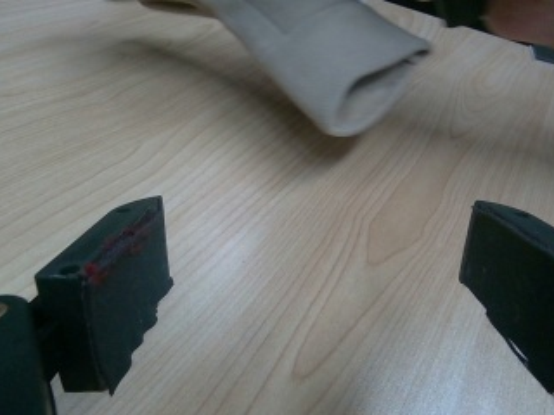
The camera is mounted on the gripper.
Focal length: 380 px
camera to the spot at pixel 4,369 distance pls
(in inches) 2.0 in.
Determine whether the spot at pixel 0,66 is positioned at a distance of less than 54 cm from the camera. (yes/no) Yes.
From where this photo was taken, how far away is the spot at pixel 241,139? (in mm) 213 mm.
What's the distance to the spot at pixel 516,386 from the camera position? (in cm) 12.8 cm.
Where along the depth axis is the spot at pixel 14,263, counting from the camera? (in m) 0.141 m.
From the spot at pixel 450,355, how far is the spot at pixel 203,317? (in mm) 90 mm.
